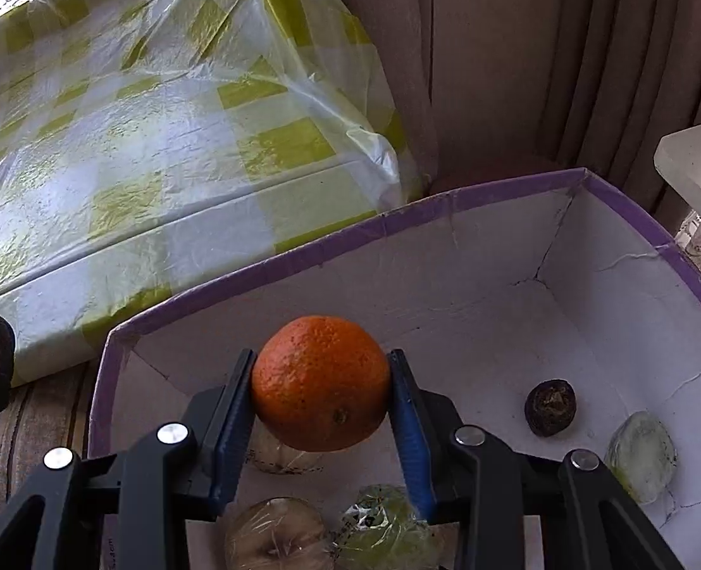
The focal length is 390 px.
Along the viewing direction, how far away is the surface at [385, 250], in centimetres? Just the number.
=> 21.2
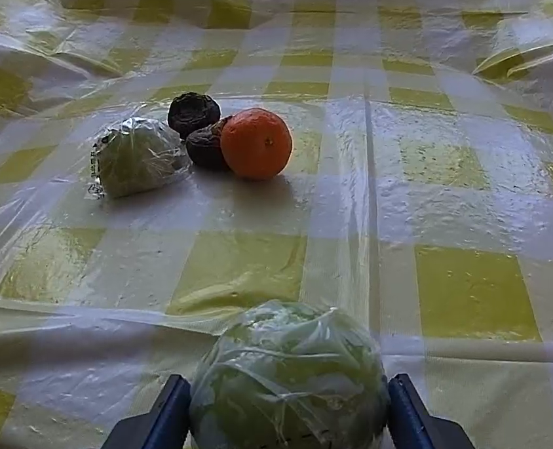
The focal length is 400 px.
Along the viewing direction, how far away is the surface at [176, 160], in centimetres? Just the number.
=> 24.5
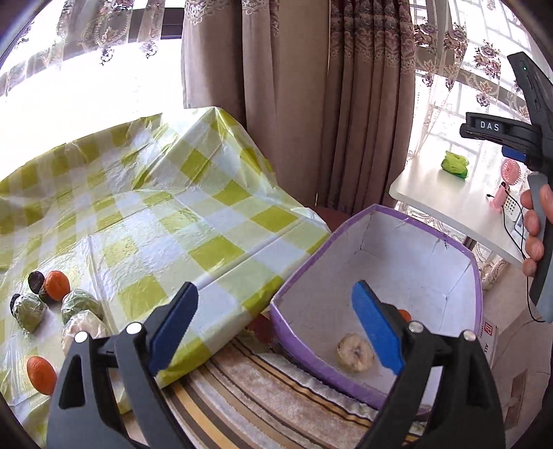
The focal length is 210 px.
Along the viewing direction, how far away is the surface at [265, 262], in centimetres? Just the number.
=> 26.3
